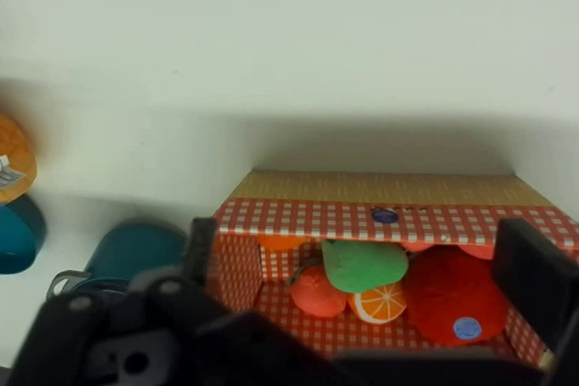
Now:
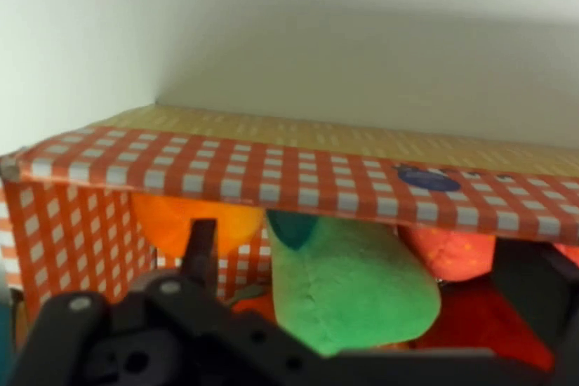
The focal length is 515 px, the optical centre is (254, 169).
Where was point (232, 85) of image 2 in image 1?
[315, 113]
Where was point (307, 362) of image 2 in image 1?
on the gripper
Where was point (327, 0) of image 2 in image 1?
[373, 75]
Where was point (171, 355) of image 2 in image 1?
on the gripper
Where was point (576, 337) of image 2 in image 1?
on the gripper
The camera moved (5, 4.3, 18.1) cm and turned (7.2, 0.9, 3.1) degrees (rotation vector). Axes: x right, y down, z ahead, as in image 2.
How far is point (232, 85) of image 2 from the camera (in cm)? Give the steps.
In image 1: (315, 113)
Lens distortion: small
Without the rotation = (315, 113) rotated by (-7.2, -0.9, -3.1) degrees = (305, 175)
Disparity in y = 175 - 85 = 90 px
Pixels from centre = 175 - 169 = 6 px
Depth = (focal length * move down - pixels from centre * move ahead) / disparity = (515 * 4.3 - 6 * 18.1) / 90 = (2214.5 - 108.6) / 90 = 2105.9 / 90 = 23.4 cm
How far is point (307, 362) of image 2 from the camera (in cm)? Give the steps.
In image 1: it moves with the camera, so can't triangulate
Depth by eye: about 8.5 cm
